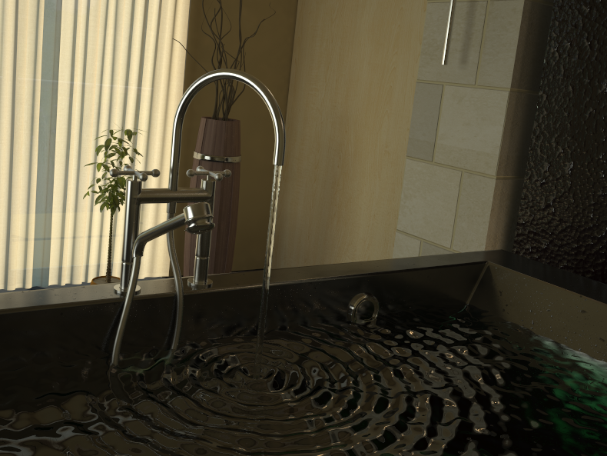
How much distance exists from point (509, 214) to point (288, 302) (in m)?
1.26

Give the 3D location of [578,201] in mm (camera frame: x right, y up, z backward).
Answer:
(875, 87, -2193)

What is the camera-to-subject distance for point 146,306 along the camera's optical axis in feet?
4.44

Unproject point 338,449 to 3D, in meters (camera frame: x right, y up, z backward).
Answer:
(0.05, -0.35, -1.10)

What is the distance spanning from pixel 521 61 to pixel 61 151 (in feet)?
7.21

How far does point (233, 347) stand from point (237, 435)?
348mm

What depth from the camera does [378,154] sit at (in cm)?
341

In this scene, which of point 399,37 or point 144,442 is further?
point 399,37

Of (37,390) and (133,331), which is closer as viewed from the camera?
(37,390)

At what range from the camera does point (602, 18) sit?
2091 millimetres

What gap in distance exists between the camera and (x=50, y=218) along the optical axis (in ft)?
11.0

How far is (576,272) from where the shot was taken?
2214 millimetres

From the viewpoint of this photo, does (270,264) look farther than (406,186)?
No

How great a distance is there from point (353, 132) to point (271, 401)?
248cm

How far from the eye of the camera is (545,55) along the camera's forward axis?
2.26 meters

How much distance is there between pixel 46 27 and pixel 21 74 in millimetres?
258

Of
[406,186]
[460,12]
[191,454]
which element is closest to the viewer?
[191,454]

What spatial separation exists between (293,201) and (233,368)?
108 inches

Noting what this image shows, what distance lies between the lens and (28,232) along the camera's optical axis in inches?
131

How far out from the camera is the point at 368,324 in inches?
65.5

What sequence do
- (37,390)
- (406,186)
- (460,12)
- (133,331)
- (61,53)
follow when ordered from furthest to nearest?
(61,53)
(406,186)
(460,12)
(133,331)
(37,390)

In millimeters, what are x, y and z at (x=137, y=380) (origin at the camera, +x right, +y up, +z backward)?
(-300, -275, -1242)

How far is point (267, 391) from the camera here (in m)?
1.28
